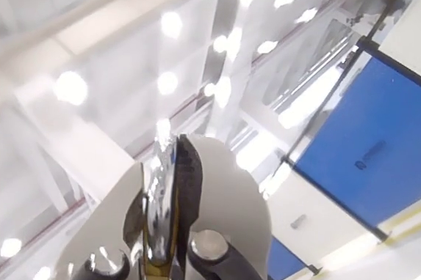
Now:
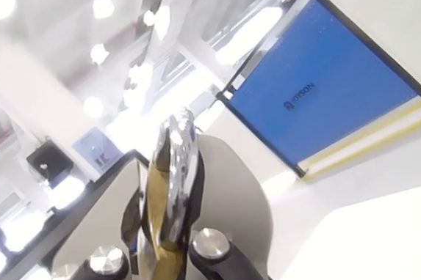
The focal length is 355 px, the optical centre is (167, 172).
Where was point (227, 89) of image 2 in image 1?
[293, 151]
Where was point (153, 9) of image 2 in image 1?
[214, 81]
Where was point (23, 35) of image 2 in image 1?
[96, 115]
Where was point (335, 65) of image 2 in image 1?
[405, 120]
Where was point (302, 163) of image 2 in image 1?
[382, 225]
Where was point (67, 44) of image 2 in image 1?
[134, 118]
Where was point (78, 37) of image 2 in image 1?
[145, 112]
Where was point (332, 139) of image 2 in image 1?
[412, 198]
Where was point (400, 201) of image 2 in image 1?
out of view
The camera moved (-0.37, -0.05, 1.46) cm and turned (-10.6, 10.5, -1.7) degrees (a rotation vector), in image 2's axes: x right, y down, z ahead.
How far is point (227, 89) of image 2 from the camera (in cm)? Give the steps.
In image 1: (293, 151)
Lens distortion: small
Without the rotation = (293, 151) rotated by (10.6, -10.5, 1.7) degrees = (227, 89)
Shift in x = 227 − 227 = 0 px, too small to triangulate
Depth ≈ 342.7 cm
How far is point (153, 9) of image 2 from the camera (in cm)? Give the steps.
In image 1: (214, 81)
Lens distortion: small
Without the rotation = (214, 81) rotated by (10.6, -10.5, 1.7) degrees = (153, 8)
Shift in y = 8 − 9 = -1 px, too small to triangulate
Depth ≈ 488.9 cm
